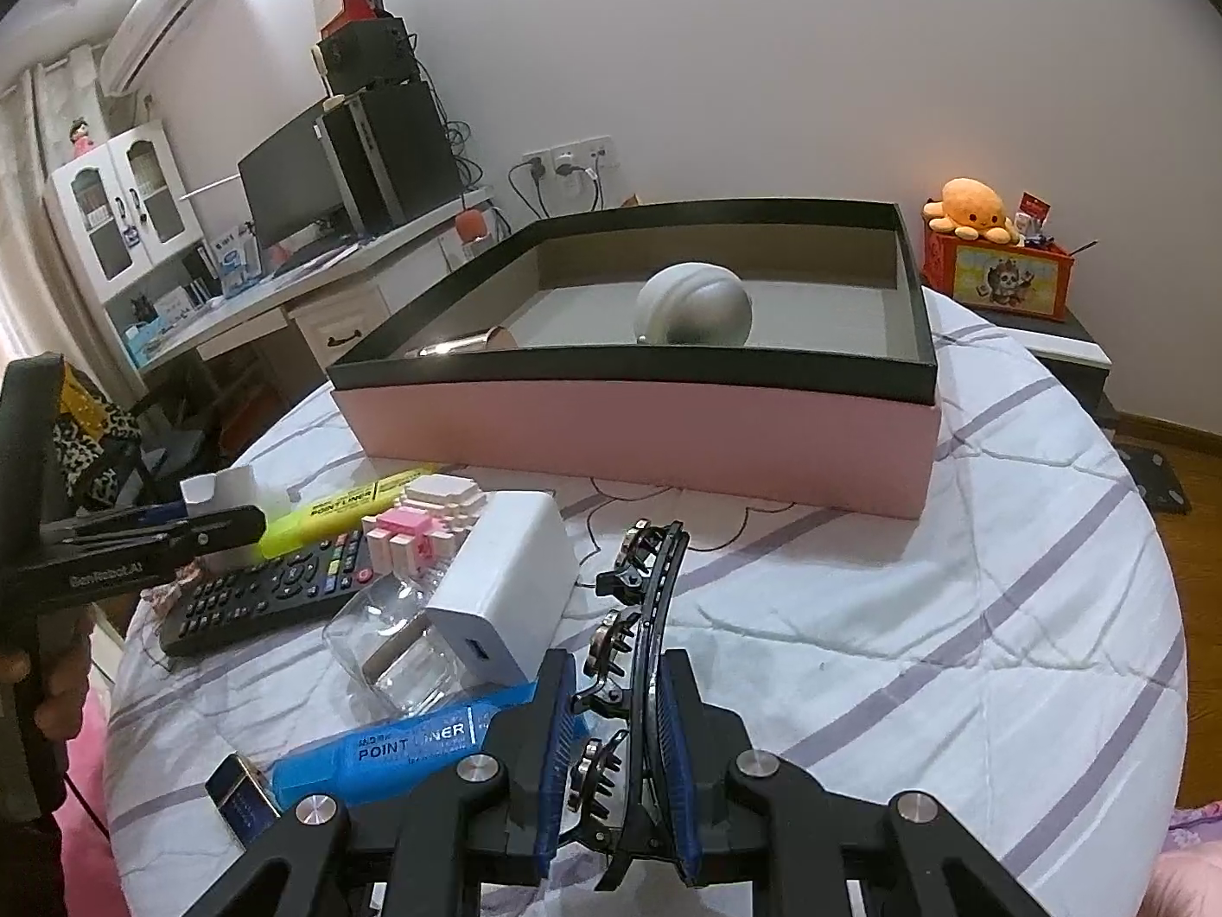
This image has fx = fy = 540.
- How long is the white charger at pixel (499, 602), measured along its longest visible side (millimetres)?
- I'd say 59 millimetres.
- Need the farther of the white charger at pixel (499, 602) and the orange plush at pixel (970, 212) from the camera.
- That's the orange plush.
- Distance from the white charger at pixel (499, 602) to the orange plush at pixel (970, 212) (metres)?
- Looks like 1.142 metres.
